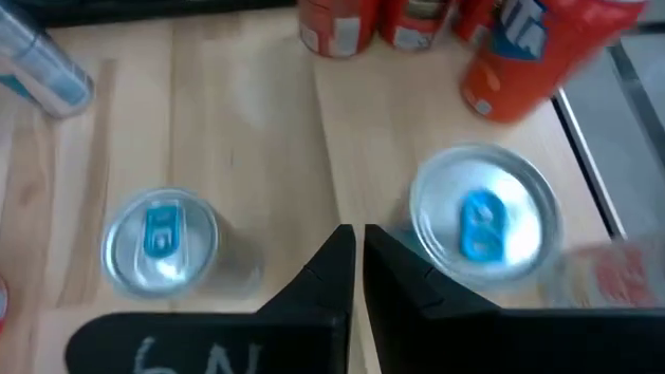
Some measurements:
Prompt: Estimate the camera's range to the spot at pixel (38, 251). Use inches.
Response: 10.9 inches, roughly.

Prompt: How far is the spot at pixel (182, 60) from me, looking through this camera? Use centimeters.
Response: 34.1 centimeters, roughly.

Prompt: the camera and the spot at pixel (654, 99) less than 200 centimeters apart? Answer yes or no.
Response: Yes

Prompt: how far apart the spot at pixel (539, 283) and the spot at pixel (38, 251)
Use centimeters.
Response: Roughly 38.5 centimeters in a straight line.

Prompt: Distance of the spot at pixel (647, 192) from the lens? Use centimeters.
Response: Looks like 122.4 centimeters.

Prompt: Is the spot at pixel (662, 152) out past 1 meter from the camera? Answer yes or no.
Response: Yes

